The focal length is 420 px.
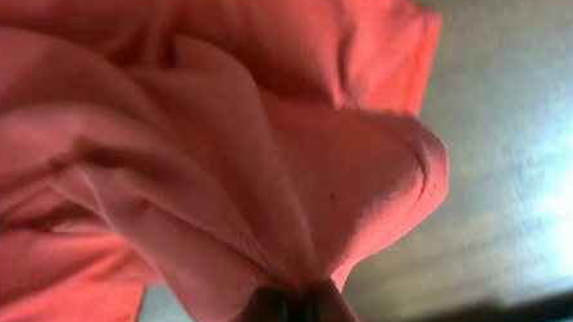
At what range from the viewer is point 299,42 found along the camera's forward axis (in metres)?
0.314

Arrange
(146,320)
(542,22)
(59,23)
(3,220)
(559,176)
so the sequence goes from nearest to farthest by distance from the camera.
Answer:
1. (542,22)
2. (559,176)
3. (59,23)
4. (3,220)
5. (146,320)

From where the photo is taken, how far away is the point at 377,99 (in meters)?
0.317

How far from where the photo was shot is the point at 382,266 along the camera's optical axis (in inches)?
14.44

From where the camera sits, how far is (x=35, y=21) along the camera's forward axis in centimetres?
34.6

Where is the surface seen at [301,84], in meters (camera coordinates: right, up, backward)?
(0.012, 0.060, -0.319)

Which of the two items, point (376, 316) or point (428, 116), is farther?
point (376, 316)

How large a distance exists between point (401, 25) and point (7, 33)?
32.3 centimetres

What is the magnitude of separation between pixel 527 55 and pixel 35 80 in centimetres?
38.6

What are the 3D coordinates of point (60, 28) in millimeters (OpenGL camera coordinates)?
(-190, 111, -345)

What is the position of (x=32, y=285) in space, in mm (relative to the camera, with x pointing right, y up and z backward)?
(-228, -111, -384)

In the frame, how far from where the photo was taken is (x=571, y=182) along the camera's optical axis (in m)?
0.314

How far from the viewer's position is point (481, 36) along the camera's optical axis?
0.968 ft

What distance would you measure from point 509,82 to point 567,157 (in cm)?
7.3

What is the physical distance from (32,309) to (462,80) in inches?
16.64

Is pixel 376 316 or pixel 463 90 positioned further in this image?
pixel 376 316

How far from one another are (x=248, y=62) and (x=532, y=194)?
0.246 meters

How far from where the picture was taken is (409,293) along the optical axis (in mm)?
369

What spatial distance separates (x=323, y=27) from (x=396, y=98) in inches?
3.06

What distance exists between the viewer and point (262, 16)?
0.314m

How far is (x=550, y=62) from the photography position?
0.291 m

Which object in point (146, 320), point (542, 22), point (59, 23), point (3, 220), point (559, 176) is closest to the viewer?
point (542, 22)

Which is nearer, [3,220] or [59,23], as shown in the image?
[59,23]
